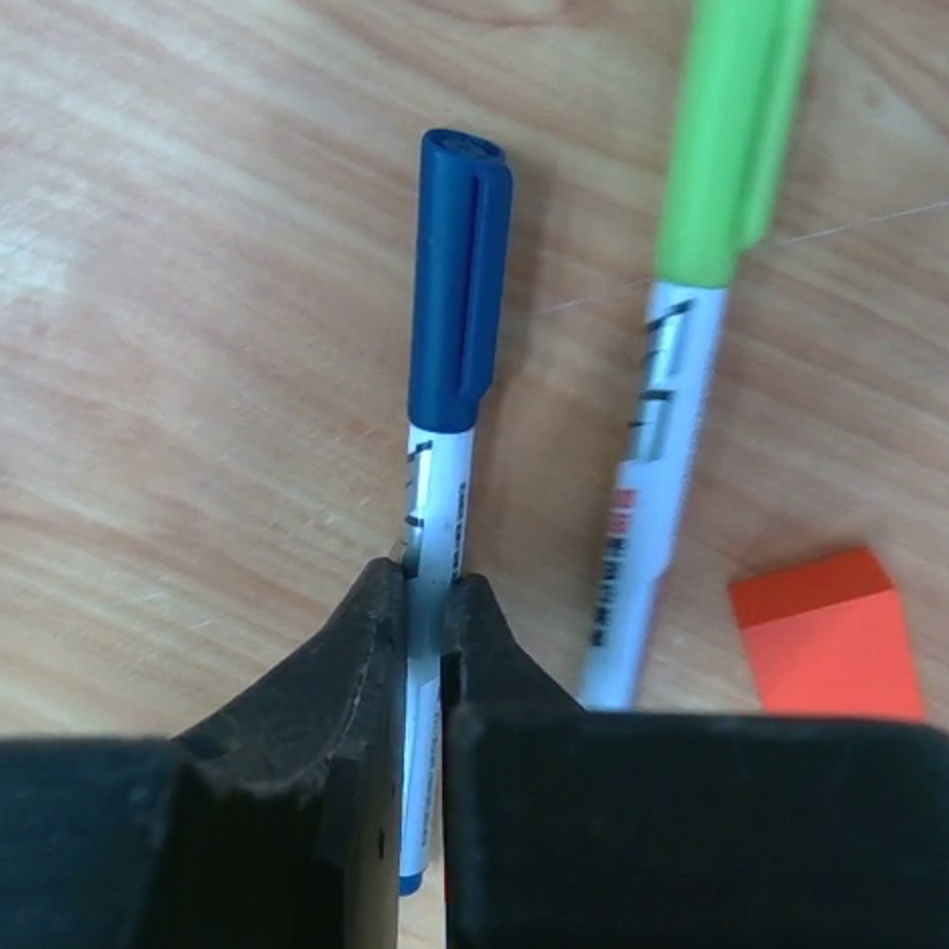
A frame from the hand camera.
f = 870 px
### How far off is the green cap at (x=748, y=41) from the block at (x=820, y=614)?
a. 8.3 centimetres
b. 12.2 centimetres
a.

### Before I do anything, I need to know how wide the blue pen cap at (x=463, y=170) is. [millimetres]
12 millimetres

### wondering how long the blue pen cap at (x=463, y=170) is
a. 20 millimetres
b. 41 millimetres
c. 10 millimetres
b.

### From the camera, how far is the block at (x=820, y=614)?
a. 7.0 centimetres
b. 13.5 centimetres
b.

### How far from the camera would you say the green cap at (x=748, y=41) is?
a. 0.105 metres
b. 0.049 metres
a.

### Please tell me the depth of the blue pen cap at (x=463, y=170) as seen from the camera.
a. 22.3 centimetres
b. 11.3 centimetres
b.

